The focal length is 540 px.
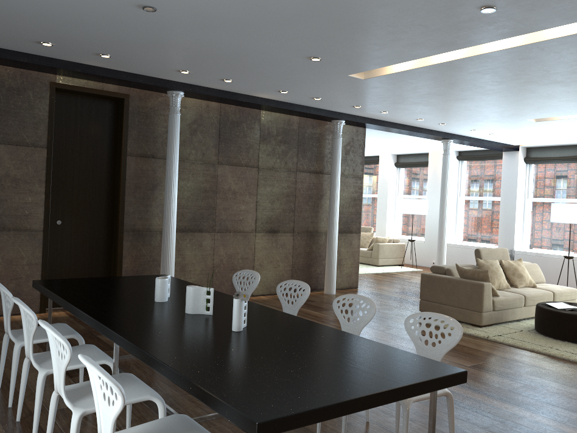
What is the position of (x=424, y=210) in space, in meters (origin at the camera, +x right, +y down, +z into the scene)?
(3.27, -0.15, 12.98)

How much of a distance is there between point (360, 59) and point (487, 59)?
126cm

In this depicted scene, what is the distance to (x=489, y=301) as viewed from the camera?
6.92 m

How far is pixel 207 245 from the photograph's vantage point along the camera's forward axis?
7.89 metres

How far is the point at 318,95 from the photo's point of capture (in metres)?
7.47

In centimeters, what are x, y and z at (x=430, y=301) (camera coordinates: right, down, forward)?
(197, 118, 750)

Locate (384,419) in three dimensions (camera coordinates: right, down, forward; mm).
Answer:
(674, 1420, 3792)

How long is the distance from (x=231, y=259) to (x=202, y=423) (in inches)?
182

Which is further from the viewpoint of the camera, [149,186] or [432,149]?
[432,149]

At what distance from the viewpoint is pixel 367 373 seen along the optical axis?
96.0 inches

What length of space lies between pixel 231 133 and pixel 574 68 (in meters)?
4.55

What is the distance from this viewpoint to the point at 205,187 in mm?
7823

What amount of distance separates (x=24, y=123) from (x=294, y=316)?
4.53 metres

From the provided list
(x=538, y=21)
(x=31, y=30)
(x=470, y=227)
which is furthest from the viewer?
(x=470, y=227)

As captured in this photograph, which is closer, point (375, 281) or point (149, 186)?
point (149, 186)

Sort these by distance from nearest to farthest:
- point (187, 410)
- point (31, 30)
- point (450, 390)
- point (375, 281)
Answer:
1. point (187, 410)
2. point (450, 390)
3. point (31, 30)
4. point (375, 281)

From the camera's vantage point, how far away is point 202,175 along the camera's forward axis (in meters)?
7.79

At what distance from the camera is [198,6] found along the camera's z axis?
4.23 m

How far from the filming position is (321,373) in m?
2.42

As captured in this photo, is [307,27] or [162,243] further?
[162,243]

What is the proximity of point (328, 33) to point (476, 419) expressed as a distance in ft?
11.0

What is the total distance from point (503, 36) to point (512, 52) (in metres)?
0.51

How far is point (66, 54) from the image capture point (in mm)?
5906
